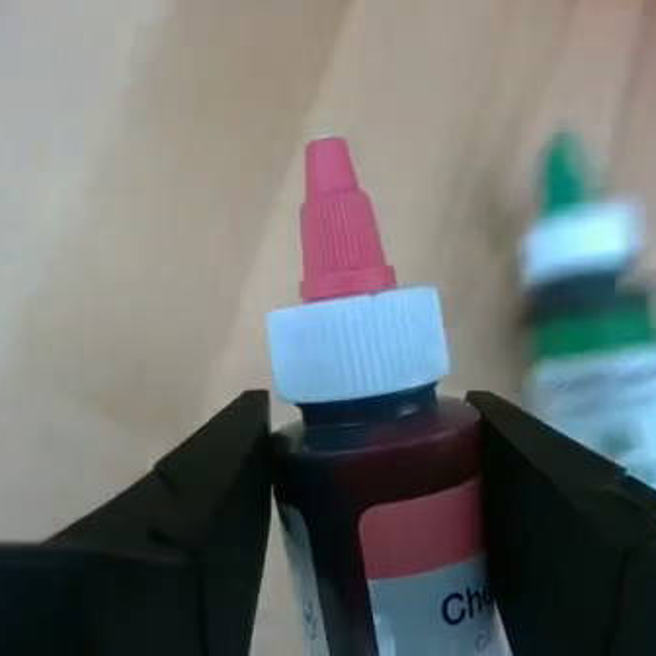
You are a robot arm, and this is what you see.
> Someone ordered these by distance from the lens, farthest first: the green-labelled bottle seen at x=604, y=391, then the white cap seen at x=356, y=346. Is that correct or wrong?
Correct.
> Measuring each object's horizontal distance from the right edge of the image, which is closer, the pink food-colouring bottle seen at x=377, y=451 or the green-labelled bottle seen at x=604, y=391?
The green-labelled bottle.
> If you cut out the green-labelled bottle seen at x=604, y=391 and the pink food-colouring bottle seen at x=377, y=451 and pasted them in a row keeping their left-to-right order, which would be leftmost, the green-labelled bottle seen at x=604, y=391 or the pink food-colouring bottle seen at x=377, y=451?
The pink food-colouring bottle.
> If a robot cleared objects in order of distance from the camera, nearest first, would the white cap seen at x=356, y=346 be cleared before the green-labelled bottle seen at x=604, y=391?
Yes.
